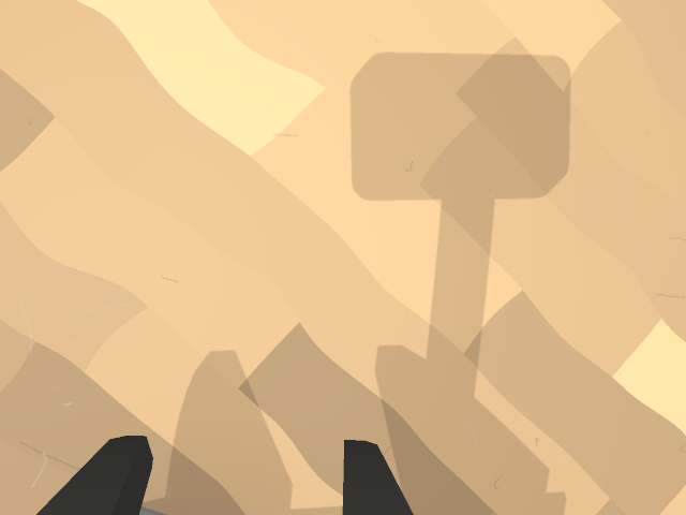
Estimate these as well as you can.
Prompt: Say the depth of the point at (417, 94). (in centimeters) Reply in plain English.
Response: Seen from the camera, the point at (417, 94) lies at a depth of 15.8 cm.

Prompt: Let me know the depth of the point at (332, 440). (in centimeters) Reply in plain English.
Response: The point at (332, 440) appears at a camera distance of 16.5 cm.

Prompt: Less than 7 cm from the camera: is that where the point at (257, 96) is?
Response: No.

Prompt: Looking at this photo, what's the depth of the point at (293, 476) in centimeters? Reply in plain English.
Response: From the viewpoint of this photo, the point at (293, 476) is 16.5 cm away.

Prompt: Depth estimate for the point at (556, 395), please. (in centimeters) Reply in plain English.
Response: In this image, the depth of the point at (556, 395) is roughly 17.3 cm.

